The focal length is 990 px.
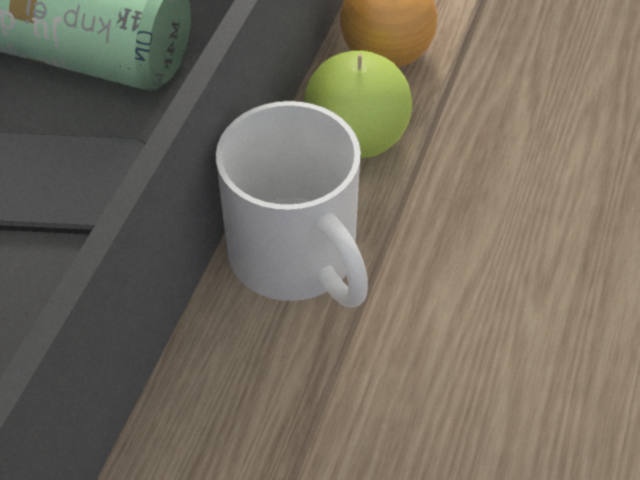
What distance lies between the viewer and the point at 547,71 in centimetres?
187.1

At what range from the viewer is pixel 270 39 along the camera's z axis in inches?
22.16

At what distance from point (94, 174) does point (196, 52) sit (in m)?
0.127

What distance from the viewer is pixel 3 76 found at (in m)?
0.653

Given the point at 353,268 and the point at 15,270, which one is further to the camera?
the point at 15,270

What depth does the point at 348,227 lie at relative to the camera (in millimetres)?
527

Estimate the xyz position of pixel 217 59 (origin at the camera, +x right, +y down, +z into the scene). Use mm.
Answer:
(-51, -91, 495)

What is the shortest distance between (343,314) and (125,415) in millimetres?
130

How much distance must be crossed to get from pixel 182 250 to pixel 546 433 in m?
1.027

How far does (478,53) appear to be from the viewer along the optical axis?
6.233 ft

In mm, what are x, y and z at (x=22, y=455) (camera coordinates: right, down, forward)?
(-120, 87, 398)

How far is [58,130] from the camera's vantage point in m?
0.624

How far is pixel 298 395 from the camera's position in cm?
51.6

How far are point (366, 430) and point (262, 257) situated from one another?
0.945m

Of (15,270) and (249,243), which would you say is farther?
(15,270)

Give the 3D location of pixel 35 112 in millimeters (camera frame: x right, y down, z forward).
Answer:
(-183, -82, 634)

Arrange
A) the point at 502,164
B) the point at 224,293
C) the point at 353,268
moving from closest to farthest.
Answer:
the point at 353,268, the point at 224,293, the point at 502,164

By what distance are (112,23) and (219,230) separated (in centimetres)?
14.3

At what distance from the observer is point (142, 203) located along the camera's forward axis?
44.7 cm

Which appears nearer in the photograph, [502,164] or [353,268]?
[353,268]

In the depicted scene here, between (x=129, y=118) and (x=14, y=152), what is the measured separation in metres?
0.075

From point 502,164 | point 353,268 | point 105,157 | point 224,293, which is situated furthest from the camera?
point 502,164

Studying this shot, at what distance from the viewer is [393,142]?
0.594m
